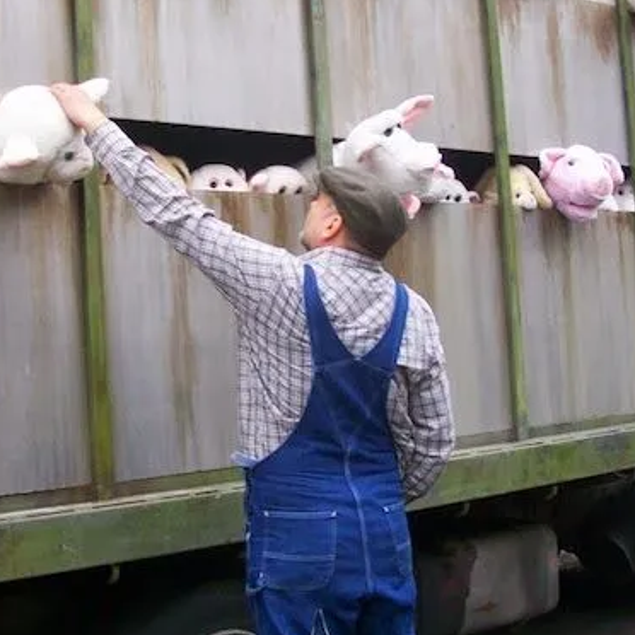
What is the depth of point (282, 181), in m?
4.020
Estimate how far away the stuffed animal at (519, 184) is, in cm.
474.2
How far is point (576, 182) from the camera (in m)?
4.797
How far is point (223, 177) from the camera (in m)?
3.918
